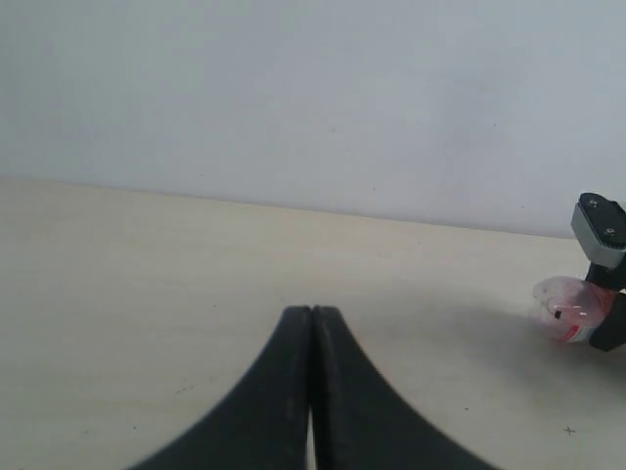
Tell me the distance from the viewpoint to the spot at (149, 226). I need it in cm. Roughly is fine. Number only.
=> 59
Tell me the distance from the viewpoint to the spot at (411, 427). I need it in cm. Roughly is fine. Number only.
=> 7
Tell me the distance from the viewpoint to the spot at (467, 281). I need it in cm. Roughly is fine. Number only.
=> 60
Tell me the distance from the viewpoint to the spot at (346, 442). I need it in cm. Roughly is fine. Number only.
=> 6
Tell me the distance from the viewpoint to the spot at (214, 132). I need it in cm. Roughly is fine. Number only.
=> 65
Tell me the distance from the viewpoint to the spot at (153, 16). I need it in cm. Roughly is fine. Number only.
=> 57
